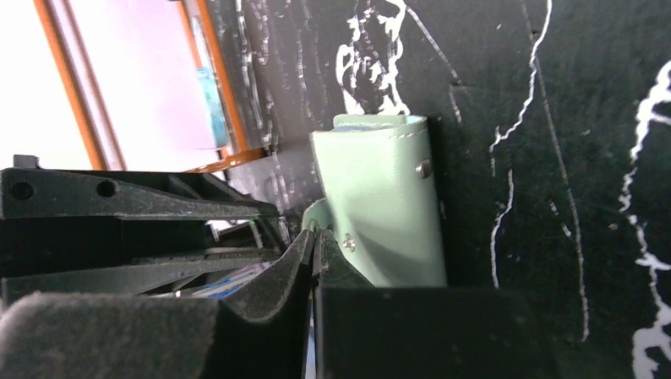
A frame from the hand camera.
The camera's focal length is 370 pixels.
Along the optical axis, what's the offset from pixel <400, 186> to pixel <101, 110>, in cm?
33.2 centimetres.
How far away does pixel <199, 266> sit from the point where this was shot, in cm?
17.4 centimetres.
Please verify whether the lens is less than 30 centimetres from pixel <179, 262>.
Yep.
In this image, is pixel <546, 100> over 5.5 centimetres away from the camera?
Yep.
Let me check the distance from pixel <546, 100> to pixel <101, 110>. Answer in cm.
51.6 centimetres.
For pixel <530, 201> and pixel <198, 361>, which is farther from the camera?
Pixel <530, 201>.
